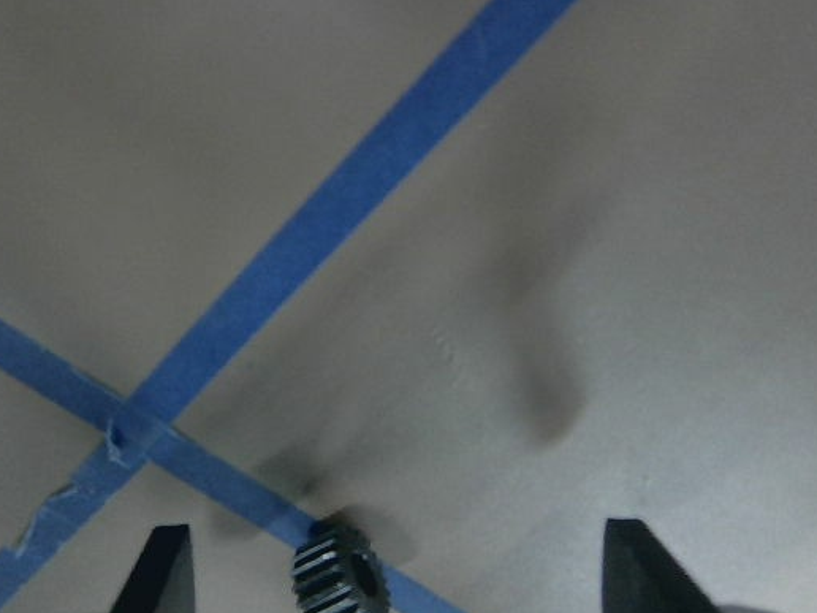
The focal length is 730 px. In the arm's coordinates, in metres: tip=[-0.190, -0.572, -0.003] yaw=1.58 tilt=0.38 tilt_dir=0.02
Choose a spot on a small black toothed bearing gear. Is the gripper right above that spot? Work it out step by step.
Small black toothed bearing gear: at (341, 590)
Where the gripper would land: (392, 530)
Gap right in the image ≈ -0.012 m
Gap up in the image ≈ 0.004 m
Image right, in the arm's axes = (cos(yaw), sin(yaw)) = (cos(1.58), sin(1.58)) = (-0.009, 1.000)
Image up, in the arm's axes = (-sin(yaw), cos(yaw)) = (-1.000, -0.009)
Move = gap right · image right + gap up · image up = -0.012 · (-0.009, 1.000) + 0.004 · (-1.000, -0.009) = (-0.004, -0.012) m
Goal = tip + move = (-0.190, -0.572) + (-0.004, -0.012) = (-0.194, -0.584) m
Distance to move = √((-0.004)² + (-0.012)²) = 0.013 m
Lined up (within 0.02 m)? 0.013 < 0.02, so yes
